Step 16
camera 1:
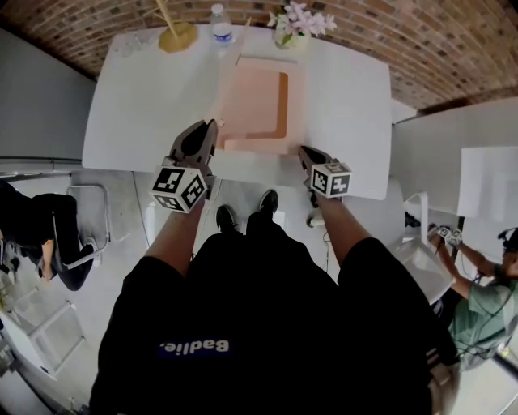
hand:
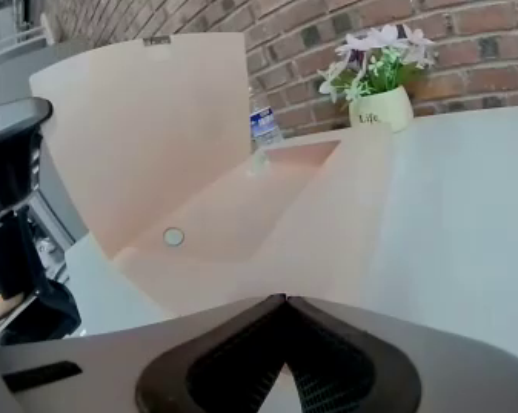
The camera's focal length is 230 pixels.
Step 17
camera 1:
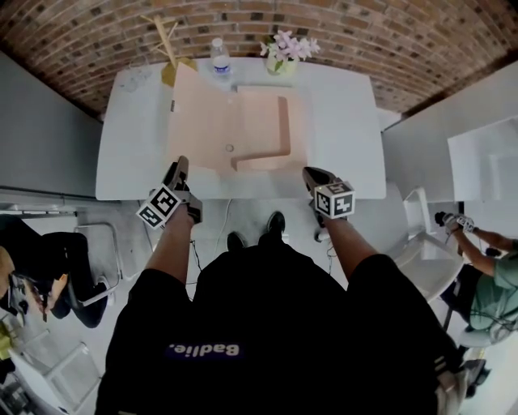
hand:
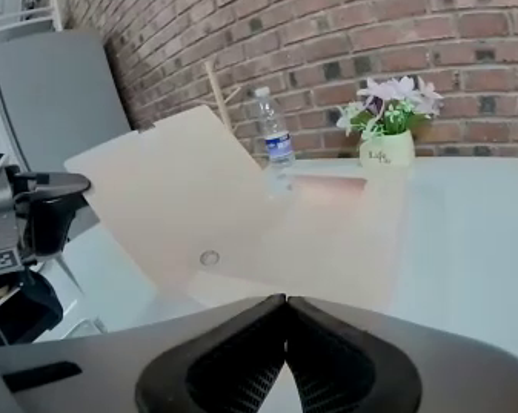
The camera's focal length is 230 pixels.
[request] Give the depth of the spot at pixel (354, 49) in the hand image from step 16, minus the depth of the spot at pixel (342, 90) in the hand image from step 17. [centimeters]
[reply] -19.3cm.
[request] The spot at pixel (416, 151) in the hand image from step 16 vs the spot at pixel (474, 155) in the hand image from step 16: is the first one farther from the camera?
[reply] Yes.
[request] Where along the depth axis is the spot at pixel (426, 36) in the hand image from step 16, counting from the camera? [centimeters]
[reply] Approx. 30.2cm.
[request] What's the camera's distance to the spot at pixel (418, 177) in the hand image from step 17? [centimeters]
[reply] Approx. 40.0cm.
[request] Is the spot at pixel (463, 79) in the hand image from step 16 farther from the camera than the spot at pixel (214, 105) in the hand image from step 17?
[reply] No.
